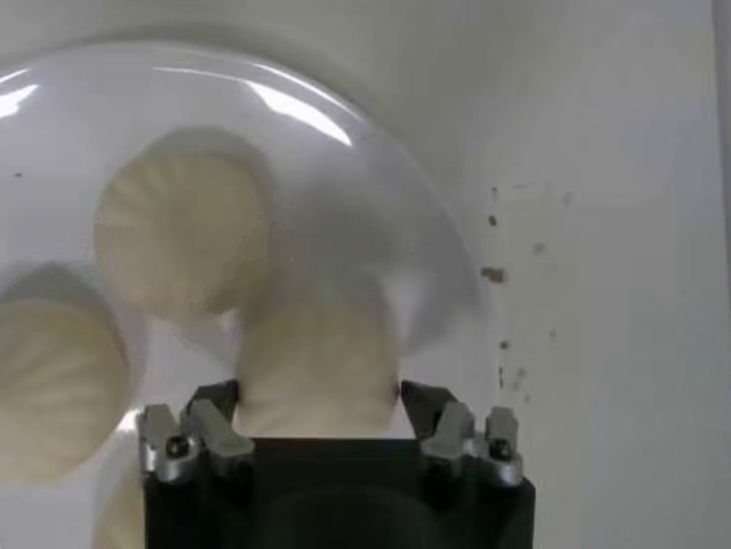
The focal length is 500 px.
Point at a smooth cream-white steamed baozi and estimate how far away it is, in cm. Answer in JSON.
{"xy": [27, 384], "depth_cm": 20.6}
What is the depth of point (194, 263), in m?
0.226
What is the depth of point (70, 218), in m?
0.236
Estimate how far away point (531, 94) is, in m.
0.279
